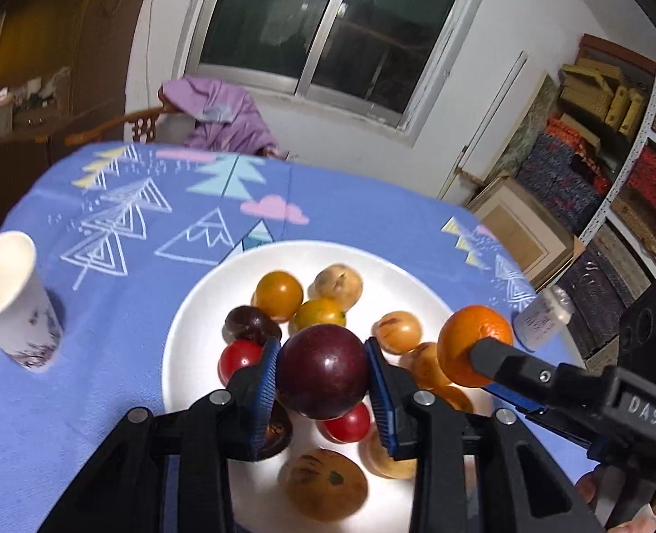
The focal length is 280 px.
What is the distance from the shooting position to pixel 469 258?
0.441m

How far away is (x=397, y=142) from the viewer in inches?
48.36

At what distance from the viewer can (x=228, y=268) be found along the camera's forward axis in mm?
206

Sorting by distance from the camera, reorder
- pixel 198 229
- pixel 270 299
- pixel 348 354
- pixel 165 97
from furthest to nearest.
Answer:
1. pixel 165 97
2. pixel 198 229
3. pixel 270 299
4. pixel 348 354

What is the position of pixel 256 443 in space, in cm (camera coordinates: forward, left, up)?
(6.6, 2.0, -5.0)

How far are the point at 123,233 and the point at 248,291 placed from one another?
160 millimetres

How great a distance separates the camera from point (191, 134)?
0.820 meters

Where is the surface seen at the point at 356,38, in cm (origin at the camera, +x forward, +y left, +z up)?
(96.0, -13.7, 105.1)

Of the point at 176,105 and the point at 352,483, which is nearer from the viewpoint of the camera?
the point at 352,483

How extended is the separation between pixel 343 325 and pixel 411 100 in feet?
4.536

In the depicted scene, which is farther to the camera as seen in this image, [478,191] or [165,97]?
[478,191]

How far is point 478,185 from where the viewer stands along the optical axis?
1.376 m

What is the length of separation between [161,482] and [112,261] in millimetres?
229

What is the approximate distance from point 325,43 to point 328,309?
1284mm

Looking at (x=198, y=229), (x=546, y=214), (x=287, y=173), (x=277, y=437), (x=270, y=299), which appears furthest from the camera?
(x=546, y=214)

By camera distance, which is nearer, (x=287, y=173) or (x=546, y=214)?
(x=287, y=173)

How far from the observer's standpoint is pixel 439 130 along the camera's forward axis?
3.932 ft

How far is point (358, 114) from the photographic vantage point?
121.5 cm

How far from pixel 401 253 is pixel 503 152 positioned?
138.7cm

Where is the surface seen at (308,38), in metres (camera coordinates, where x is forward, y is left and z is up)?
(0.943, 0.080, 1.030)

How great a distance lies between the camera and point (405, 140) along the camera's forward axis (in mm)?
1257

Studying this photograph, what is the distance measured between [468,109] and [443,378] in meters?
1.414

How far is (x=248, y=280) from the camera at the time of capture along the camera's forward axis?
21.7cm
